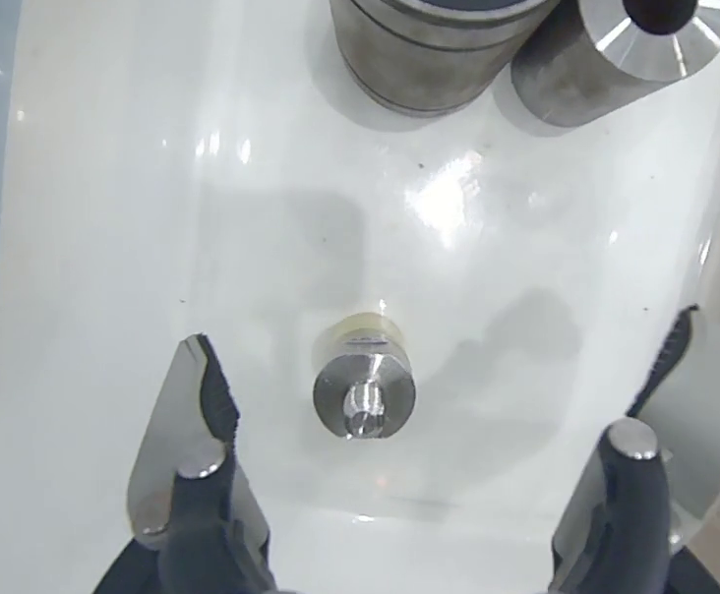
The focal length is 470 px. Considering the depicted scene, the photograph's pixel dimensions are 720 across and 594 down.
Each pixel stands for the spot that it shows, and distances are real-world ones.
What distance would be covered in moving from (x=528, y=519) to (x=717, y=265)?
0.386 feet

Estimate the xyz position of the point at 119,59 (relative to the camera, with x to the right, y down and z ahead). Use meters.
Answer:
(-0.068, -0.067, 0.145)

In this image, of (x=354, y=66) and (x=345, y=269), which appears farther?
(x=345, y=269)

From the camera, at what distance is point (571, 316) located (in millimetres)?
157

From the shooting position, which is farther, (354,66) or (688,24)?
(354,66)

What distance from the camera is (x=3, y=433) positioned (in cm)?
17.3

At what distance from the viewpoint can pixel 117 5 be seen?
14.3 cm

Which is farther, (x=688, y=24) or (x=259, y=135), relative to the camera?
(x=259, y=135)

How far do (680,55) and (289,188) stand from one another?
0.111 meters

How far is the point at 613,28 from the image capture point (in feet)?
0.307

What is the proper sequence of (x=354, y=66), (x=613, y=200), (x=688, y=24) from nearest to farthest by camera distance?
(x=688, y=24)
(x=354, y=66)
(x=613, y=200)

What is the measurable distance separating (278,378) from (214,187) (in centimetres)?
6.4

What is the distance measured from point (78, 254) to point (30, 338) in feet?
0.111

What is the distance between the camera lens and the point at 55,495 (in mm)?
176

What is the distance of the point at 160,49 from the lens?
14.5 cm

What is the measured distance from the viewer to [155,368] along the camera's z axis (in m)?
0.162

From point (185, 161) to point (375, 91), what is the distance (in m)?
0.061

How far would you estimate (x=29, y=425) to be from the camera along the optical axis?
0.171 metres

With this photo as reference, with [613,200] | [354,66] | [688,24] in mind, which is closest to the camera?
[688,24]

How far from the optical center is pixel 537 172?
15.0cm

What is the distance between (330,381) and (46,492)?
128 millimetres

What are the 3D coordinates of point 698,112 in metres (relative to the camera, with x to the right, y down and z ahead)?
(0.114, -0.064, 0.144)

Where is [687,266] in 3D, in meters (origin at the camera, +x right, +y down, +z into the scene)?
(0.116, -0.012, 0.152)
